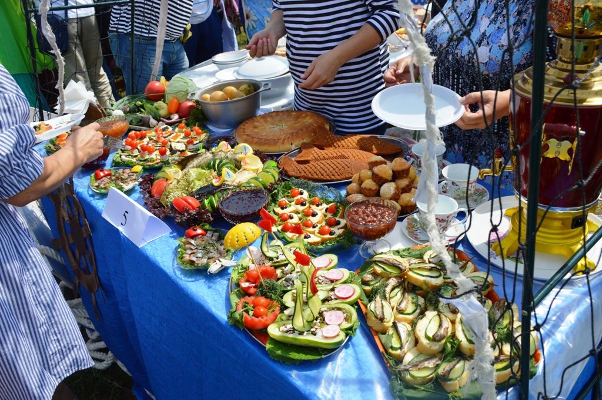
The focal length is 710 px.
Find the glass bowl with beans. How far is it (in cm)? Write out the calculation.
Pixel: (372, 223)
Endpoints: (369, 257), (374, 197)
Apparent span = sqrt((374 - 369)**2 + (257 - 197)**2) = 60 px
Actual span ~ 13.7 cm
Depth = focal length * actual span / apparent span = 710 * 13.7 / 60 = 162.1 cm
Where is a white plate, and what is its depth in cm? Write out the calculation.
Pixel: (414, 106)
Endpoints: (372, 104), (463, 107)
Apparent span = sqrt((463 - 372)**2 + (107 - 104)**2) = 91 px
Actual span ~ 22.7 cm
Depth = focal length * actual span / apparent span = 710 * 22.7 / 91 = 177.1 cm
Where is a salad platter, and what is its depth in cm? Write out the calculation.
Pixel: (435, 323)
Endpoints: (361, 266), (513, 383)
Apparent span = sqrt((513 - 361)**2 + (383 - 266)**2) = 192 px
Actual span ~ 36.8 cm
Depth = focal length * actual span / apparent span = 710 * 36.8 / 192 = 136.1 cm
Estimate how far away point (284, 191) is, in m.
1.824
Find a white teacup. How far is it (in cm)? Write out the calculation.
Pixel: (441, 213)
Endpoints: (419, 215), (467, 209)
Apparent span = sqrt((467 - 419)**2 + (215 - 209)**2) = 48 px
Actual span ~ 10.5 cm
Depth = focal length * actual span / apparent span = 710 * 10.5 / 48 = 155.3 cm
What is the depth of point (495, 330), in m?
1.333
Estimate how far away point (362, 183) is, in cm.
175.6
